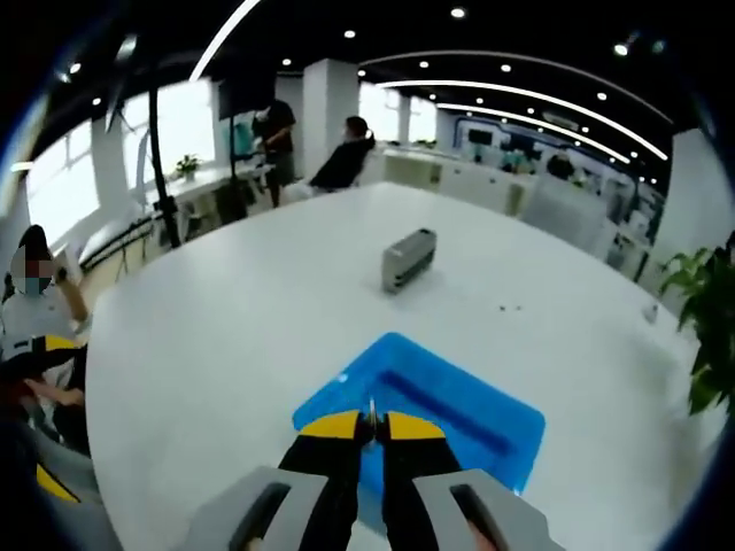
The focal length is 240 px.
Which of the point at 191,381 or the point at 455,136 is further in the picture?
the point at 455,136

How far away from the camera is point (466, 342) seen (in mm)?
283

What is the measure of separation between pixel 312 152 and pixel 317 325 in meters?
3.877

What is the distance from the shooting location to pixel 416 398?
0.714 ft

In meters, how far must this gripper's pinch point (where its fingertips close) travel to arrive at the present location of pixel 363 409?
0.097

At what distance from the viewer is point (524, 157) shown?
3722 millimetres

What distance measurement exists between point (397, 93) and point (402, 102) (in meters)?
0.271

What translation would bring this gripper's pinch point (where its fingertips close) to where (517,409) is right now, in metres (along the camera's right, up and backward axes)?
(0.116, -0.034, -0.032)

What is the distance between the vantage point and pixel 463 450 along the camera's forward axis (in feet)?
0.567

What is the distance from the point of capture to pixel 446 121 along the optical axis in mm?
4833

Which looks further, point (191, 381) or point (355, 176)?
point (355, 176)

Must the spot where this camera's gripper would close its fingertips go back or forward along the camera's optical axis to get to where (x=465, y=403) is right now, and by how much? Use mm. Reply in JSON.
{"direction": "forward", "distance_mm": 64}

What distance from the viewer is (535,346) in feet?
0.899

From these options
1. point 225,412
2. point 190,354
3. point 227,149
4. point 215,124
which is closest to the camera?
point 225,412

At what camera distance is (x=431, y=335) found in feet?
0.958

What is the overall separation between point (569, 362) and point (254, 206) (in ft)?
7.621

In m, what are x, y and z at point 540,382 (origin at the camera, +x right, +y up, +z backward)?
(0.203, -0.108, -0.226)

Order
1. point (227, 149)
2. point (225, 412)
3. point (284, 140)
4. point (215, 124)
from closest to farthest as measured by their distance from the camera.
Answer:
1. point (225, 412)
2. point (227, 149)
3. point (284, 140)
4. point (215, 124)

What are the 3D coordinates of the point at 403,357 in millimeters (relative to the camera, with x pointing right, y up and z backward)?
(30, -59, -217)

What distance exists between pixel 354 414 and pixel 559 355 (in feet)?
1.039

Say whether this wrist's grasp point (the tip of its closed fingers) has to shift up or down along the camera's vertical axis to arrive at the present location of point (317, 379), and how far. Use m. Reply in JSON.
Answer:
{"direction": "down", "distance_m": 0.028}

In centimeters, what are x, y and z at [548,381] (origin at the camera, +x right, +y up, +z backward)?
(21.8, -10.9, -22.6)

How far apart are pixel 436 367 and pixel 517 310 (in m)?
0.224

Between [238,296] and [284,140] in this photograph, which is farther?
[284,140]

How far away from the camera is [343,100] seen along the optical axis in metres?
2.895

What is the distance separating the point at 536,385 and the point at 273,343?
1.048 feet

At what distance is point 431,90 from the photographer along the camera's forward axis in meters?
3.978
